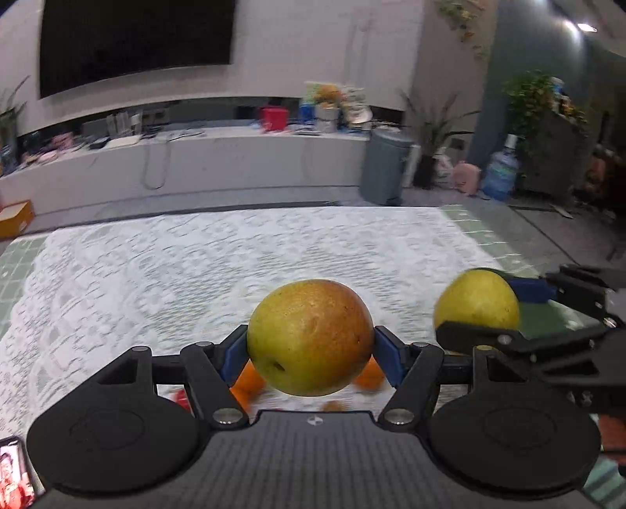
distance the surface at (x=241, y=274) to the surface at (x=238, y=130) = 1.34 meters
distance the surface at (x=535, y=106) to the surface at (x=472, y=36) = 0.84 meters
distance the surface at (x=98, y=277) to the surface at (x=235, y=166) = 1.22 meters
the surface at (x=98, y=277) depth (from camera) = 0.35 meters
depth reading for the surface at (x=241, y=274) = 0.41 meters
